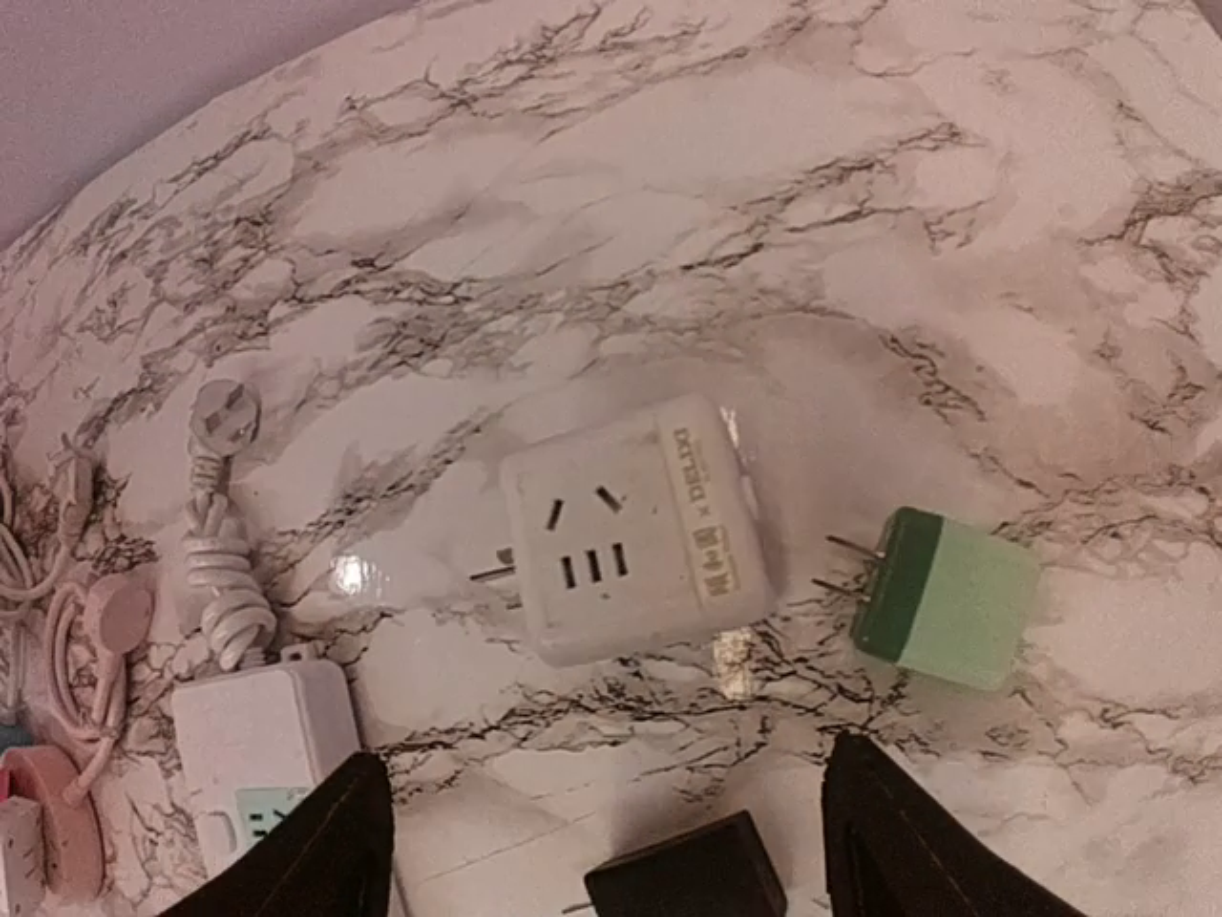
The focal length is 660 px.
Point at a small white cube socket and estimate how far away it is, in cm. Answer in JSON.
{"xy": [631, 526], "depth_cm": 15.0}
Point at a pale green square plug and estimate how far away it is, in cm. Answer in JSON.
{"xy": [949, 602], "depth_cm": 15.1}
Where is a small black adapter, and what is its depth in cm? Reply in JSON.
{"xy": [688, 885], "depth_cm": 15.3}
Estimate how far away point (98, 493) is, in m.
0.307
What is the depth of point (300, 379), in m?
0.269
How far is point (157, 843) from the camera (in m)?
0.241
